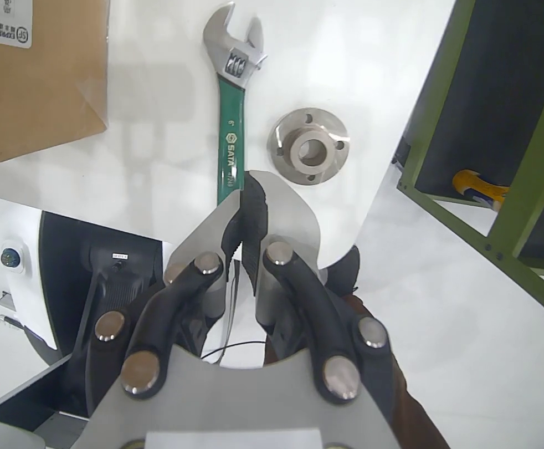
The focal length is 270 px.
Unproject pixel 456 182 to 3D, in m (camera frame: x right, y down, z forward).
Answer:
(0.464, -0.105, 0.686)

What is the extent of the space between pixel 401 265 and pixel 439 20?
3.007ft

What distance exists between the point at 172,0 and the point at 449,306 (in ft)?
4.05

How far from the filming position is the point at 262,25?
157 millimetres

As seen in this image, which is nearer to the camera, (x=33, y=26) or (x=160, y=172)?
(x=33, y=26)

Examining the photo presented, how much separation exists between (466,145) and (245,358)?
42.39 inches

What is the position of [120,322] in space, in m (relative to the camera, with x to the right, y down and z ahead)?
(-0.041, 0.027, 0.071)

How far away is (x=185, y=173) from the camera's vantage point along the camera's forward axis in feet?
0.68

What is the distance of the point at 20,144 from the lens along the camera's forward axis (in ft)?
0.38

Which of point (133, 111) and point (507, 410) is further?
point (507, 410)

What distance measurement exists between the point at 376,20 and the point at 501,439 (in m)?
2.15

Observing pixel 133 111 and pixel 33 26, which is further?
pixel 133 111

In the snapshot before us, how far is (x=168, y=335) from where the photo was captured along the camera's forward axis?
0.221 feet

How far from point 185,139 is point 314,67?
10.6 centimetres

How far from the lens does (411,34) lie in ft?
0.52

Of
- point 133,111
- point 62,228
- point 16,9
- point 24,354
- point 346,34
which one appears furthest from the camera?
point 24,354

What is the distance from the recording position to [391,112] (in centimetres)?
18.2

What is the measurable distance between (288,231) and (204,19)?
0.16 metres

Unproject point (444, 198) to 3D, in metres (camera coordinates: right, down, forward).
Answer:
(0.439, -0.066, 0.705)

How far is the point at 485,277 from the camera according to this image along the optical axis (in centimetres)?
99.7

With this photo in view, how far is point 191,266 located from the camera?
8.4cm

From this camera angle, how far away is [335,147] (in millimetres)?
187

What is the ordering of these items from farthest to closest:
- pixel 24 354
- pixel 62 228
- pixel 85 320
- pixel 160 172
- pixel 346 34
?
1. pixel 24 354
2. pixel 85 320
3. pixel 62 228
4. pixel 160 172
5. pixel 346 34
